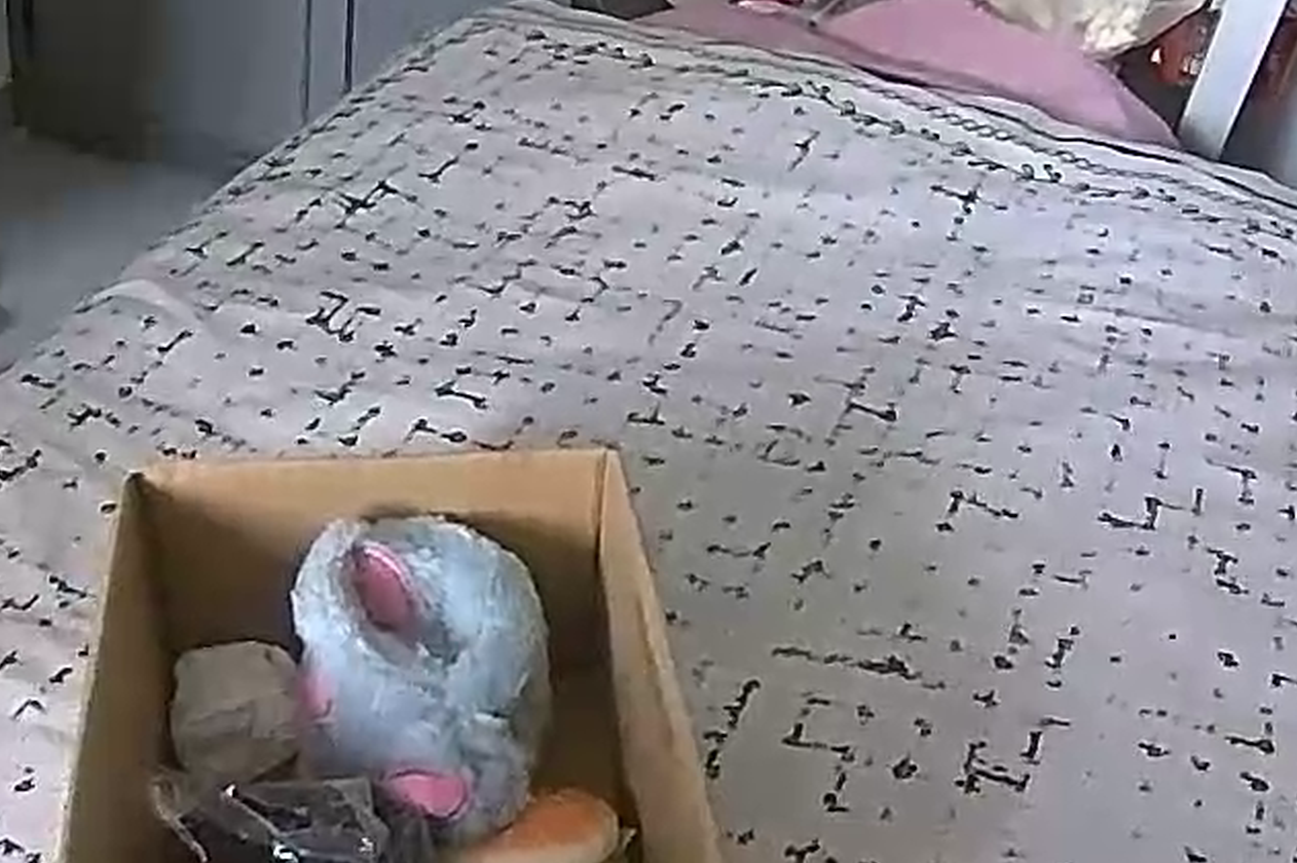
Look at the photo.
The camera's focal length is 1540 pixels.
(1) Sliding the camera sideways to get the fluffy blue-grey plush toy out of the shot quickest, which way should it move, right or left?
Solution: right
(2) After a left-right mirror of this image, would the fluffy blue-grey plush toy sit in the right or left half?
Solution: right
